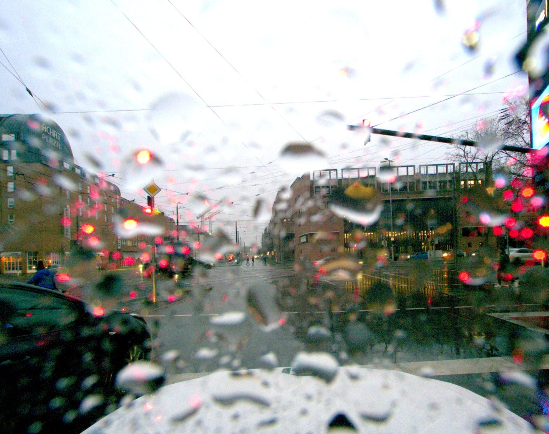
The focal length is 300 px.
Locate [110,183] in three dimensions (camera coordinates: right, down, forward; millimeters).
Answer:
(-5363, -1044, 10748)

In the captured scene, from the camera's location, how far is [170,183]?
11341mm

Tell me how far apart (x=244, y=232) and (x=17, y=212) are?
127ft

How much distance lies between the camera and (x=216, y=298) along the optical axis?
11016 millimetres

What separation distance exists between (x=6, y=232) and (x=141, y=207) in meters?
62.3

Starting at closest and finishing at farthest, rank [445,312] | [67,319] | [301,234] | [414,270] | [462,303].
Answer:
[67,319] → [445,312] → [462,303] → [414,270] → [301,234]

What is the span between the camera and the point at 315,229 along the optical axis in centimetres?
6644

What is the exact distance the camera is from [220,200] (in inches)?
464

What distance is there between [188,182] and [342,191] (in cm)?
5900

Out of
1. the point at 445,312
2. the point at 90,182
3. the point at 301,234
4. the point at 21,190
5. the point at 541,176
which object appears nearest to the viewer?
the point at 445,312

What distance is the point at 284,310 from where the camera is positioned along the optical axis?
322 inches

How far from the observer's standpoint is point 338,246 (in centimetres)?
6512

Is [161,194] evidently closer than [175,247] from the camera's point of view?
Yes

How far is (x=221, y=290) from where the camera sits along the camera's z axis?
13.7 m

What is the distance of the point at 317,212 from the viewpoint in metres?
66.7

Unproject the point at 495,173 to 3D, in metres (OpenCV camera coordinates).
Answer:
(9.82, -1.90, 12.87)

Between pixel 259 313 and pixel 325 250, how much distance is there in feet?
194

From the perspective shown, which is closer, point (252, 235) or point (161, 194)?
point (161, 194)

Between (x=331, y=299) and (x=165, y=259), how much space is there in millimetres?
24794

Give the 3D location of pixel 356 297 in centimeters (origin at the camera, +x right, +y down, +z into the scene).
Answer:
(293, 280, 1024)

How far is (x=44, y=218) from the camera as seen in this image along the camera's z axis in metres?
58.0

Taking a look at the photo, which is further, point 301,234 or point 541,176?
point 301,234

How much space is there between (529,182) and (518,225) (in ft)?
5.96
